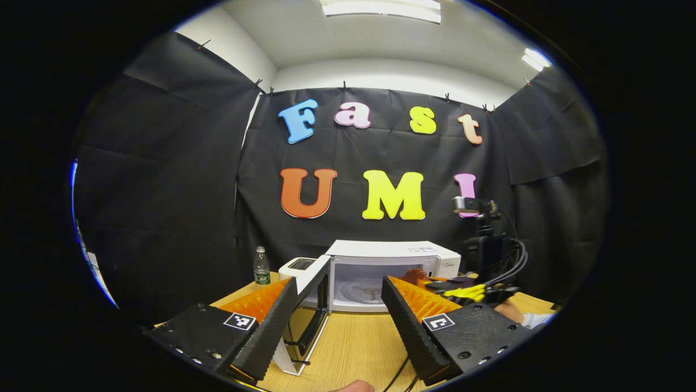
camera to the white box-shaped microwave oven at 391,254 distance pls
A. 466 mm
B. 876 mm
C. 1647 mm
Answer:
A
camera to the spot at 372,215 distance pls
A. 902 mm
B. 625 mm
C. 300 mm
D. 433 mm
Answer:
A
which of the spot at 294,202 and the spot at 324,322 does the camera see from farther away
A. the spot at 294,202
B. the spot at 324,322
Answer:
A
From where this photo was taken, how far away is the spot at 311,111?
A. 1789 mm
B. 1002 mm
Answer:
B
Let me know the depth of the spot at 274,227.
A. 852 mm
B. 2203 mm
C. 1370 mm
D. 530 mm
Answer:
A
What depth does the camera see the spot at 416,97 at?
A. 473 mm
B. 1032 mm
Answer:
B
Could you estimate how far the spot at 319,108 is from the camera?
A. 722 mm
B. 1012 mm
Answer:
B
how far apart the spot at 311,111 and the white box-shaped microwave oven at 391,254
A. 2248 mm
B. 3341 mm
C. 1512 mm
D. 1017 mm
Answer:
D
